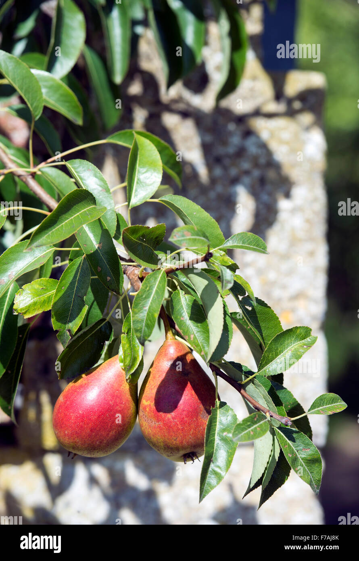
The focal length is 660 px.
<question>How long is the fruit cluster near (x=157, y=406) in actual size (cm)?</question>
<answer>The estimated length of the fruit cluster near (x=157, y=406) is 12.1 centimeters.</answer>
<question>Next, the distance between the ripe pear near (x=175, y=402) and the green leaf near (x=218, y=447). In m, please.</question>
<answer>The ripe pear near (x=175, y=402) and the green leaf near (x=218, y=447) are 0.044 meters apart.</answer>
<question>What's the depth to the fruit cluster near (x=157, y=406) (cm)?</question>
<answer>Along the camera's viewing axis, the fruit cluster near (x=157, y=406) is 47.3 centimeters out.</answer>
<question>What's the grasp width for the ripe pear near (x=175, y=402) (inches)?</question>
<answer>Measured across, the ripe pear near (x=175, y=402) comes to 2.2 inches.</answer>
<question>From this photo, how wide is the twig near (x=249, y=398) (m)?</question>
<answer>To grasp the twig near (x=249, y=398), the gripper must open about 0.004 meters.</answer>
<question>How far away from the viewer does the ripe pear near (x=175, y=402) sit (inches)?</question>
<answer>From where the picture was taken, the ripe pear near (x=175, y=402) is about 18.5 inches away.</answer>
